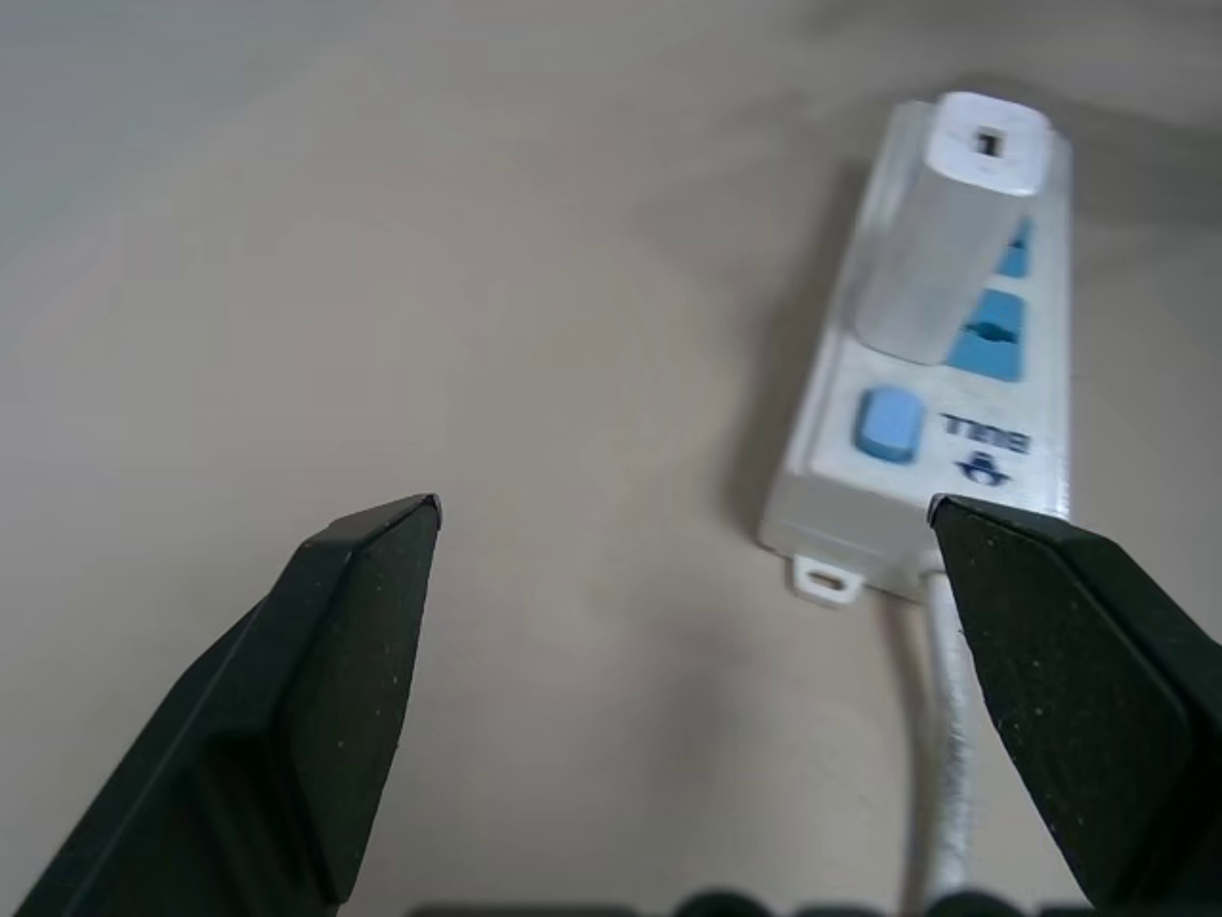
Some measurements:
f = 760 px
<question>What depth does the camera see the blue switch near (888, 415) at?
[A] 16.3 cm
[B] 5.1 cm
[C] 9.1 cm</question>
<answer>A</answer>
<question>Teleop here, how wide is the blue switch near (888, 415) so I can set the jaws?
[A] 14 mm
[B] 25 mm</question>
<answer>A</answer>
